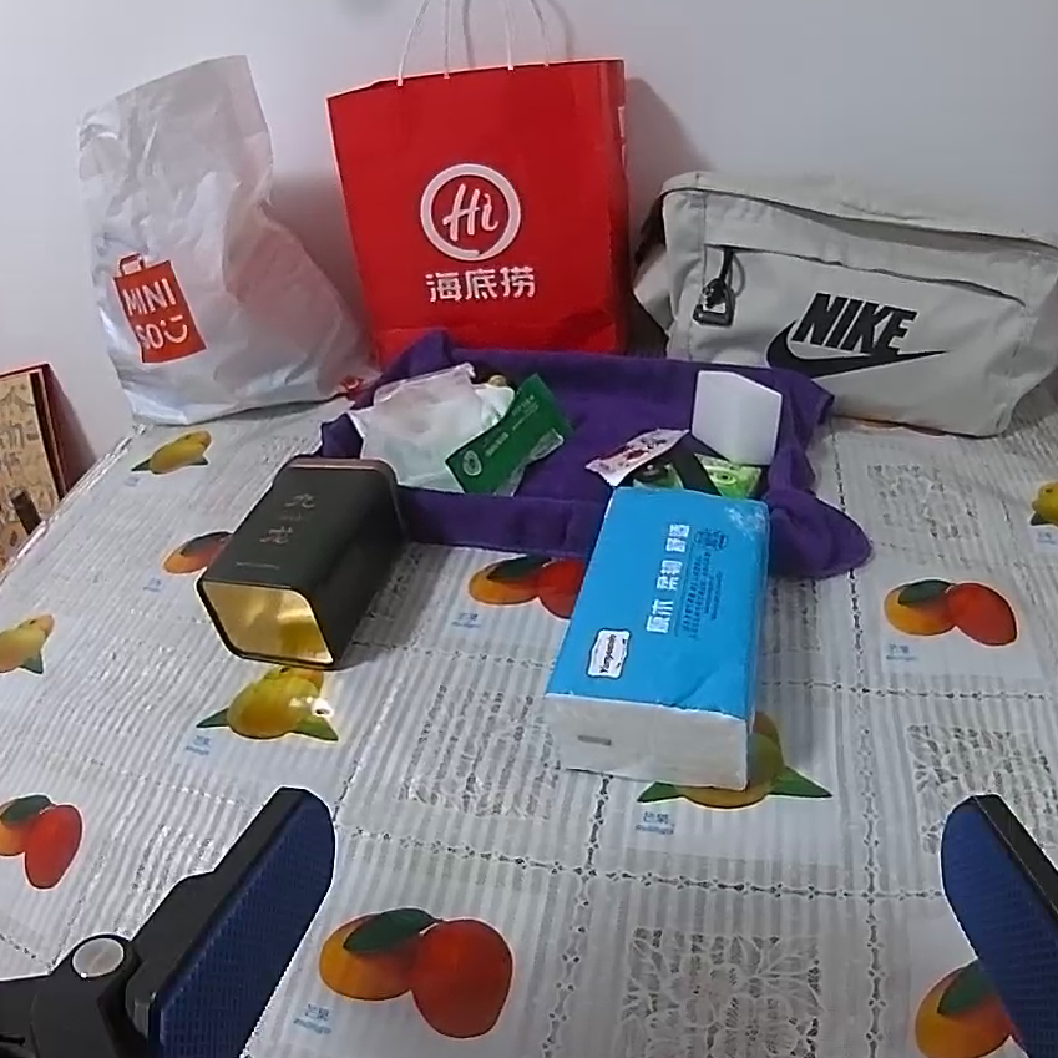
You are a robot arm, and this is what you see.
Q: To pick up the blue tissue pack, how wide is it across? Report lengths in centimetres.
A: Roughly 8.8 centimeters.
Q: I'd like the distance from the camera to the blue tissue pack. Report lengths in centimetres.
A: 33.3 centimeters, roughly.
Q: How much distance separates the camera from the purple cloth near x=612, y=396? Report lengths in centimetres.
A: Its depth is about 61.3 centimeters.
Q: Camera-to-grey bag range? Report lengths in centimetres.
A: Looks like 54.0 centimeters.
